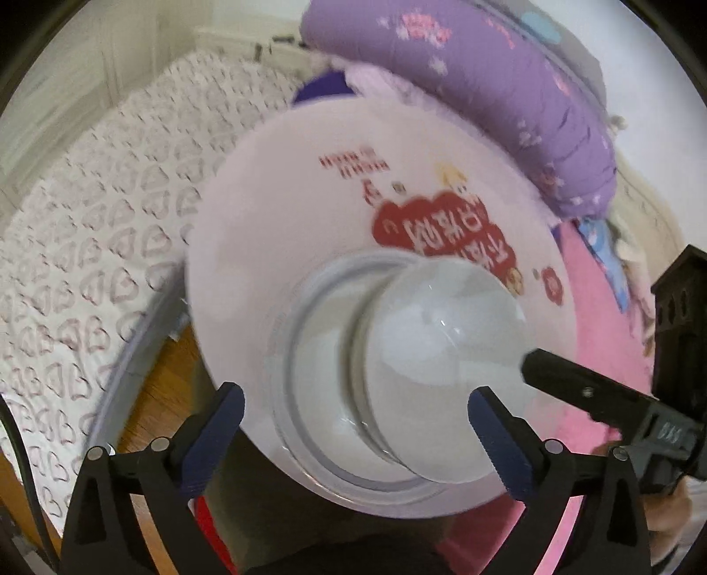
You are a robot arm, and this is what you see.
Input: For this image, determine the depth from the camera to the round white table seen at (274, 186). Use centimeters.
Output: 26.6 centimeters
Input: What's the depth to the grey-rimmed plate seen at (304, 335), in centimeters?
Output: 24.7 centimeters
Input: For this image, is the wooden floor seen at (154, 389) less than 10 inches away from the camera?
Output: no
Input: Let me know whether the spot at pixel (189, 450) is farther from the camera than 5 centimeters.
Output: yes
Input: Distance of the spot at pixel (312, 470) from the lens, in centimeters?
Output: 21.0 centimeters
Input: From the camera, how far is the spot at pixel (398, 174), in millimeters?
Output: 335 millimeters
